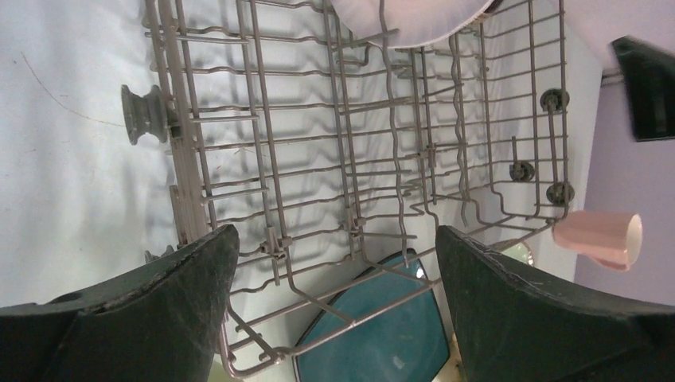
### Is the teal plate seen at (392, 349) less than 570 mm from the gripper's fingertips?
yes

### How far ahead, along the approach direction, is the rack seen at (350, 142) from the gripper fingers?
174 mm

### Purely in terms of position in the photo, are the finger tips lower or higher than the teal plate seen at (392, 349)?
higher

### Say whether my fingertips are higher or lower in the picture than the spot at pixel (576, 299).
higher

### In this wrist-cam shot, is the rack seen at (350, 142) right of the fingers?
yes

